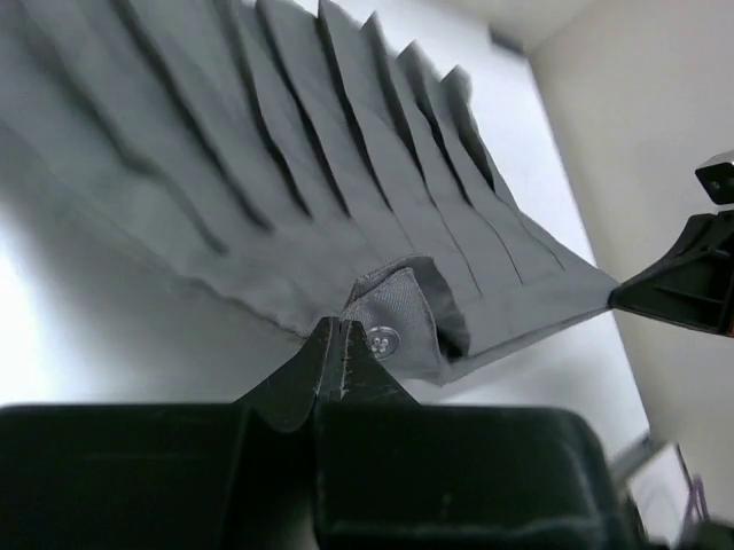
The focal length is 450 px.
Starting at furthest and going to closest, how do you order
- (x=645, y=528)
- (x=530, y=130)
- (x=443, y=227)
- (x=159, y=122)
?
(x=530, y=130)
(x=645, y=528)
(x=443, y=227)
(x=159, y=122)

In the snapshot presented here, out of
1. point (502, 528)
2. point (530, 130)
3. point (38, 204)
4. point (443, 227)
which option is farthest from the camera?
point (530, 130)

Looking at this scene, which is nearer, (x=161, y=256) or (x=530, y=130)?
(x=161, y=256)

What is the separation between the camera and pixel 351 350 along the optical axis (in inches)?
4.44

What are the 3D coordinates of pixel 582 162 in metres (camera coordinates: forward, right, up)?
(0.768, 0.385, 0.202)

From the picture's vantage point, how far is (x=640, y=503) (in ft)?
2.01

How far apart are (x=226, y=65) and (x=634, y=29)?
26.12 inches

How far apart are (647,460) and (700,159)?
0.45m

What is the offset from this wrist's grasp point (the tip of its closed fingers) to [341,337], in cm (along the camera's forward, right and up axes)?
(-2.5, 0.1, 0.1)

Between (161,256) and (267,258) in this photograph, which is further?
(267,258)

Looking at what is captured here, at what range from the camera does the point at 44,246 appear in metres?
0.27

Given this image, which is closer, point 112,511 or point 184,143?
point 112,511

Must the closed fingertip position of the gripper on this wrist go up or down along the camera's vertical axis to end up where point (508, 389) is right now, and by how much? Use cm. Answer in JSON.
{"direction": "down", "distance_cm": 10.8}

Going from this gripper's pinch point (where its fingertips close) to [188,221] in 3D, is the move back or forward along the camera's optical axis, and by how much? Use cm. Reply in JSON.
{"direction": "forward", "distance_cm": 16.5}

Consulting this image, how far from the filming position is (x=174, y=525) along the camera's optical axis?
0.03 meters

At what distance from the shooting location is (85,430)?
0.03 m

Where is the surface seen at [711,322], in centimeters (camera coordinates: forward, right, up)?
(36.5, 29.0, -3.5)

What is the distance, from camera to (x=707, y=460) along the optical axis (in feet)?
2.19

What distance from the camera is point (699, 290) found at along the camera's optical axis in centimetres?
36.8

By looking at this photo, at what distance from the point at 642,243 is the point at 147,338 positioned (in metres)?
0.72

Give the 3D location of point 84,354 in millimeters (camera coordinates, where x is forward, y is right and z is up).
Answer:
(269, -165, -45)

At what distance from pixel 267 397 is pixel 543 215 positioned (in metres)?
0.68

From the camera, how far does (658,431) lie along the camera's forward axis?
0.71 metres

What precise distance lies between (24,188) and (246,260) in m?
0.14

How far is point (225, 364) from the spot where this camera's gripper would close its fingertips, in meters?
0.20

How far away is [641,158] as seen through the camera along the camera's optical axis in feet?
2.28

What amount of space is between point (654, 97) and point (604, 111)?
0.07 metres
